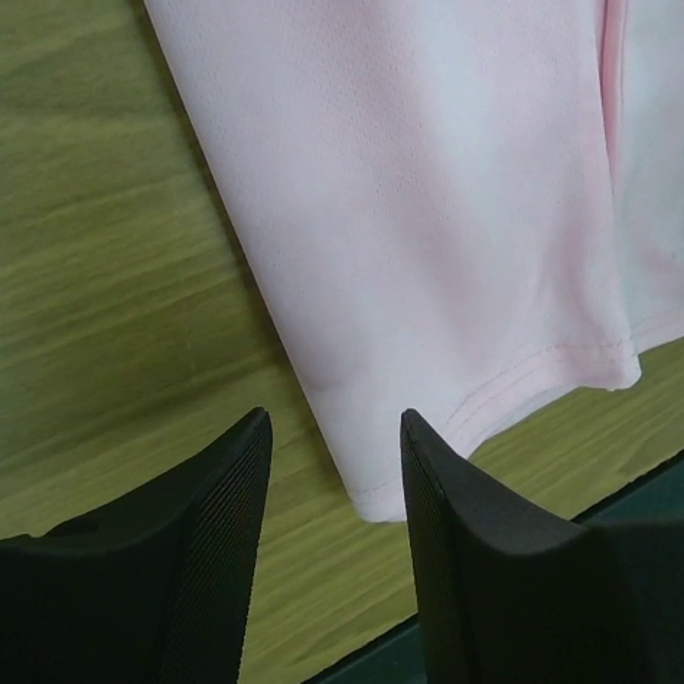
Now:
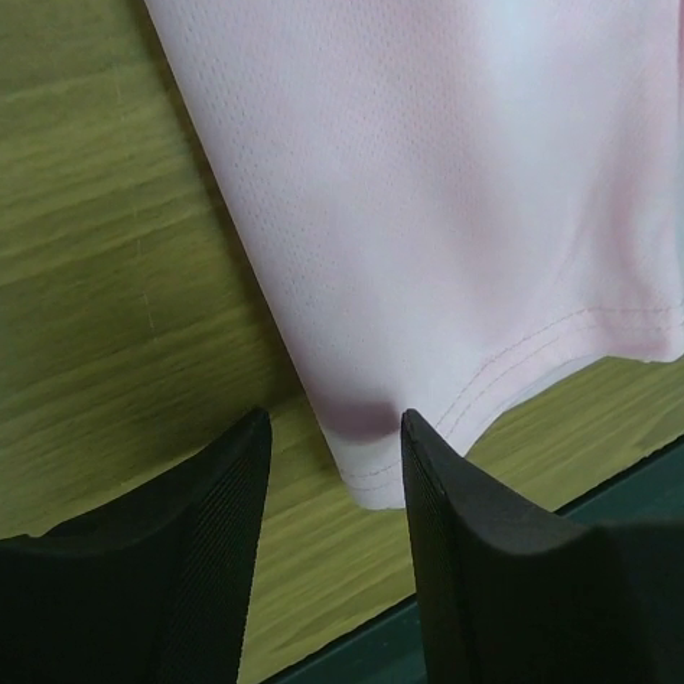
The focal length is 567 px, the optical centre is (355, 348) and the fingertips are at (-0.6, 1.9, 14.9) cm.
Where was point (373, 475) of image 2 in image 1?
[376, 489]
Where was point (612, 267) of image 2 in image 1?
[571, 311]
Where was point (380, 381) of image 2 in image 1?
[377, 410]
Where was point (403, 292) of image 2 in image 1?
[393, 335]
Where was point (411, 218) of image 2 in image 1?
[397, 276]
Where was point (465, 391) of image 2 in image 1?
[452, 418]
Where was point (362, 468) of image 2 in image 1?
[366, 483]
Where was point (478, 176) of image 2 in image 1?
[449, 242]
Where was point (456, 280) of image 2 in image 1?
[437, 325]
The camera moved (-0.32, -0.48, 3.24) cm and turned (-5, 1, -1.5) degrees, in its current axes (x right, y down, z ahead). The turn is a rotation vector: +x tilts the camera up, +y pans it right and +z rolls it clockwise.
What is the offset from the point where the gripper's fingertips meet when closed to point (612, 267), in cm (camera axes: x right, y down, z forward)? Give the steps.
Same point in image 1: (571, 311)
Lens distortion: small
Corrected for the turn = (571, 311) rotated by (5, -1, 1.5) degrees = (563, 267)
Parallax in x = 563 - 612 = -49 px
Pixels from centre = 563 - 355 = 208 px
Depth = (focal length * move right - pixels from centre * move ahead) / parallax = (567 * (-0.32) - 208 * 3.24) / (-49) = (-181.44 - 673.92) / (-49) = -855.36 / (-49) = 17.5 cm
Right of the camera = (x - centre x) * depth / focal length = (612 - 355) * 17.5 / 567 = 7.9 cm
Down from the camera = (y - centre y) * depth / focal length = (267 - 348) * 17.5 / 567 = -2.5 cm
From the fingertips = (right, down, depth) - fingertips = (7.9, -2.5, 17.5) - (-0.6, 1.9, 14.9) = (8.5, -4.4, 2.6) cm
If I closed now, would that point be between the fingertips? no
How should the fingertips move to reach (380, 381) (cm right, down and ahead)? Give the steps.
Same point in image 1: (377, 410)
Lens distortion: small
Corrected for the turn = (377, 410) rotated by (5, -1, 1.5) degrees = (366, 361)
Parallax in y = 361 - 381 = -20 px
Pixels from centre = 361 - 348 = 13 px
Depth = (focal length * move down - pixels from centre * move ahead) / parallax = (567 * (-0.48) - 13 * 3.24) / (-20) = (-272.16 - 42.12) / (-20) = -314.28 / (-20) = 15.7 cm
Right of the camera = (x - centre x) * depth / focal length = (380 - 355) * 15.7 / 567 = 0.7 cm
Down from the camera = (y - centre y) * depth / focal length = (381 - 348) * 15.7 / 567 = 0.9 cm
From the fingertips = (right, down, depth) - fingertips = (0.7, 0.9, 15.7) - (-0.6, 1.9, 14.9) = (1.3, -1.0, 0.8) cm
If I closed now, would that point be between the fingertips? maybe
